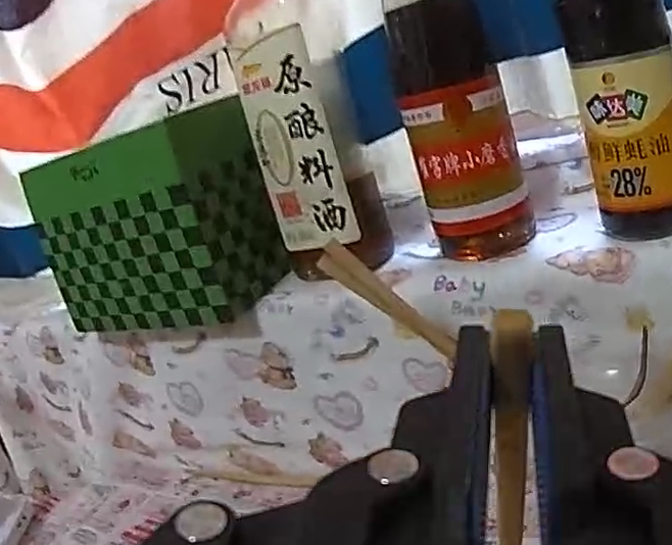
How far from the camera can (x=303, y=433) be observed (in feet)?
1.439

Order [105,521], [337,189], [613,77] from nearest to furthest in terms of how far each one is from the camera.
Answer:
[613,77] → [337,189] → [105,521]

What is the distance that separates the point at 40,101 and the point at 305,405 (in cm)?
34.7

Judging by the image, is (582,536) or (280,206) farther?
(280,206)

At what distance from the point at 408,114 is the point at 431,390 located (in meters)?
0.166

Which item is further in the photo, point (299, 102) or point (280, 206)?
point (280, 206)

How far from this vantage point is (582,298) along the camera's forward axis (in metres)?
0.312

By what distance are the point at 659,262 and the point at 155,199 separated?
0.968 ft

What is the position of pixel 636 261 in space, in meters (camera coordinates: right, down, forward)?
(0.152, -0.003, 0.294)

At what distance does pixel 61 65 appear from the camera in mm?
472

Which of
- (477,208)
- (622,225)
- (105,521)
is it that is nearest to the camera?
(622,225)

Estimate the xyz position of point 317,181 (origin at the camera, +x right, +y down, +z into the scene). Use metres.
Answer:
(-0.012, -0.056, 0.387)

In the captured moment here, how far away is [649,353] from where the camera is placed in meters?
0.300

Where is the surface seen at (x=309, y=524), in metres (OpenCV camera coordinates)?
(-0.005, 0.031, 0.073)

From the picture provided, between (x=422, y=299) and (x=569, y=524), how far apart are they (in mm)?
286

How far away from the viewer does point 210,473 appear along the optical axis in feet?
1.645

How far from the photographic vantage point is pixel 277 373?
425 millimetres

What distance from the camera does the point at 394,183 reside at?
414 mm

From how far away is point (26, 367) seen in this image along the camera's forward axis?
0.587 meters

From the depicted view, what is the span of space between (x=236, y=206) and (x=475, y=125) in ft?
0.541

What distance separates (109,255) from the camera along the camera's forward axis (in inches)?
16.59

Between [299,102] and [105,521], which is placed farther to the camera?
[105,521]

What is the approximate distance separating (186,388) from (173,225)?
14.5 centimetres
